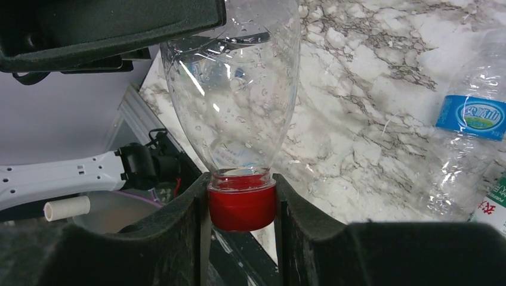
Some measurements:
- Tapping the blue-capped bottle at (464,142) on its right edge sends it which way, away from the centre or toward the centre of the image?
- toward the centre
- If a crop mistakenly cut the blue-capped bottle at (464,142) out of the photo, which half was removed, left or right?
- right
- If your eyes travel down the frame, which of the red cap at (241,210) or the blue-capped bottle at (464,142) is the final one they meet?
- the red cap
